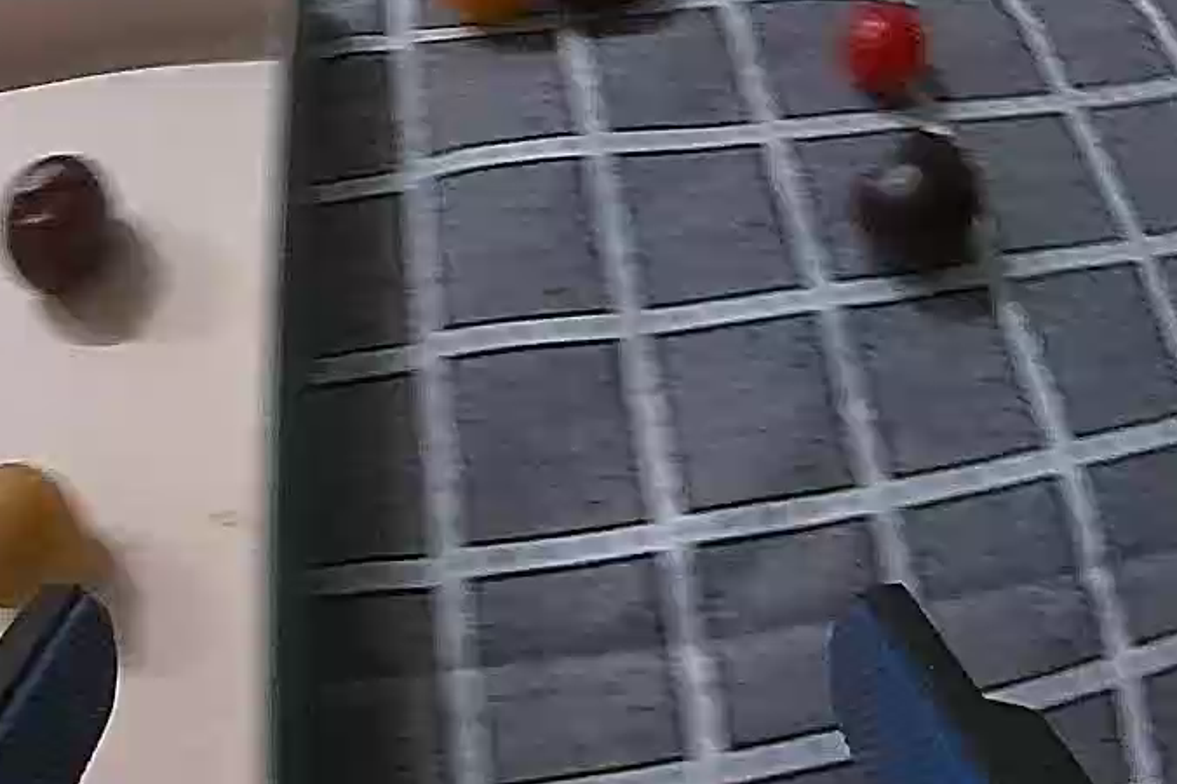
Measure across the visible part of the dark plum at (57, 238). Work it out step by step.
True size ≈ 3.0 cm
Endpoints: (57, 155), (57, 300)
Size in pixels = 300 - 155 = 145 px
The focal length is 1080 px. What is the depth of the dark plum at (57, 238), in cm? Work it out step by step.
Depth = focal length × true size / size in pixels = 1080 × 3.0 / 145 = 22.3 cm
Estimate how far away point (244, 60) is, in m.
0.251
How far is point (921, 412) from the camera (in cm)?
19.2
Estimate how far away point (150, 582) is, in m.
0.184
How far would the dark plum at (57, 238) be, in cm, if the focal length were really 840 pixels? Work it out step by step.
Depth = focal length × true size / size in pixels = 840 × 3.0 / 145 = 17.4 cm
